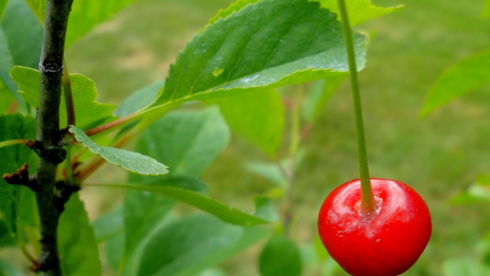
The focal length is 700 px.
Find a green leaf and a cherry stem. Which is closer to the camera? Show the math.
Green leaf: pixel (258, 51), depth ≈ 13.6 cm
Cherry stem: pixel (342, 6), depth ≈ 11.0 cm
Depths: 11.0 < 13.6
Answer: cherry stem
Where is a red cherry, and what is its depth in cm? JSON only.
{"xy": [374, 229], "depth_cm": 12.8}
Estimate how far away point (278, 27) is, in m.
0.136
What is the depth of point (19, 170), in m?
0.142
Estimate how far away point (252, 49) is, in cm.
13.6
